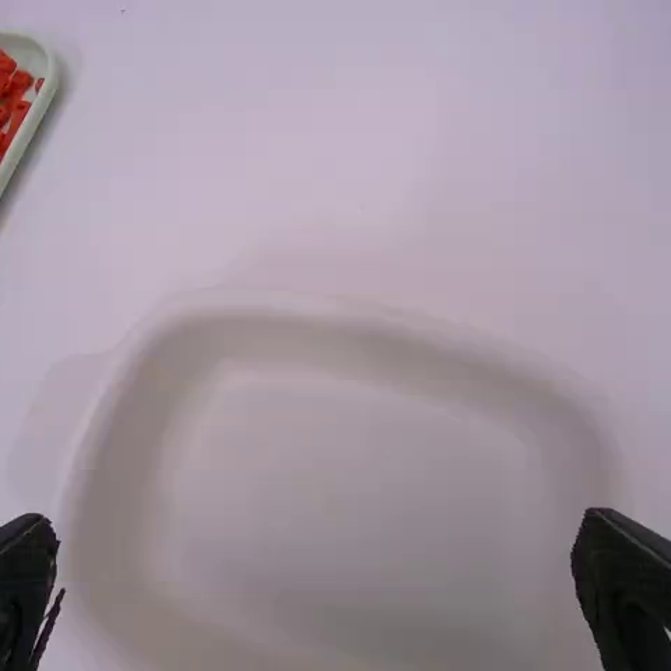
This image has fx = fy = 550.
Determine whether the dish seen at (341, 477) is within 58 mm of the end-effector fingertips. no
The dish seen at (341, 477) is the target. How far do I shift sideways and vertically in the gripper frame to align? right by 10 mm / down by 72 mm
